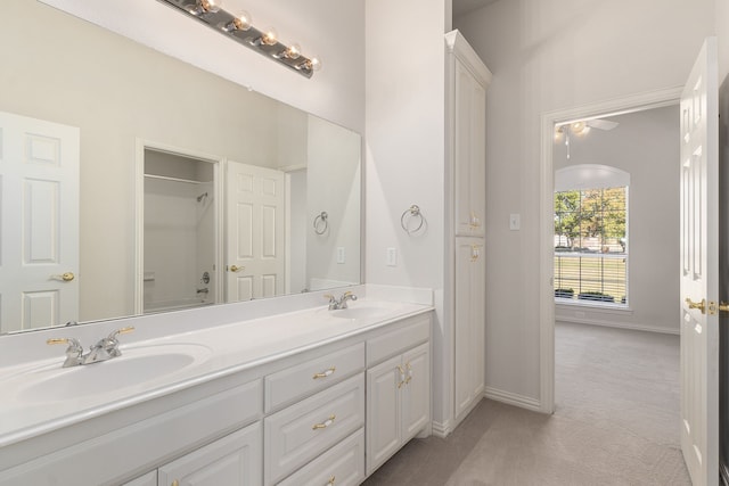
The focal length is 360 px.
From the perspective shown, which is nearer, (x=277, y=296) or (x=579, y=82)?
(x=277, y=296)

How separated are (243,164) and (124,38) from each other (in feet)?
2.16

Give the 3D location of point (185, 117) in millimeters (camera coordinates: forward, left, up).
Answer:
(1571, 780, 544)

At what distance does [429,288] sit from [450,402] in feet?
2.41

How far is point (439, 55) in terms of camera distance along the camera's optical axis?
7.37 feet

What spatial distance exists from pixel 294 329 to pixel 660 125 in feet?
18.4

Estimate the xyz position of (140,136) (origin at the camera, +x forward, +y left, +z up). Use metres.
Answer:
(1.43, 0.89, 0.42)

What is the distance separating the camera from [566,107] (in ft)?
8.40

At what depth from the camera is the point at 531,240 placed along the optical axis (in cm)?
267

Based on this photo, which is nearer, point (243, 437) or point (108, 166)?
point (243, 437)

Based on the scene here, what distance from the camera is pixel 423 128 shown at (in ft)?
7.57

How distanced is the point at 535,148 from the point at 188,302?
2486 millimetres

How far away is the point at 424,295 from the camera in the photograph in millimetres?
2287

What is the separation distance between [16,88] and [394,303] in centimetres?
200

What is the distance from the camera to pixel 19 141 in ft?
3.74

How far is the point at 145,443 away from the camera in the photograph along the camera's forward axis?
0.92 m

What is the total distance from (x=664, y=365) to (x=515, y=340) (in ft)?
6.91

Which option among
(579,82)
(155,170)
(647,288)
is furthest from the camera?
(647,288)

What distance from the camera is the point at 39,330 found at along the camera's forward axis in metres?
1.16

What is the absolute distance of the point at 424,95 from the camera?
2303mm

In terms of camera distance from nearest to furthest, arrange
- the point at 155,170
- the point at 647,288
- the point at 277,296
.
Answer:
the point at 155,170 → the point at 277,296 → the point at 647,288

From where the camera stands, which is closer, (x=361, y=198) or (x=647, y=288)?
(x=361, y=198)

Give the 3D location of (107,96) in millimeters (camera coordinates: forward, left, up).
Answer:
(1336, 949, 543)
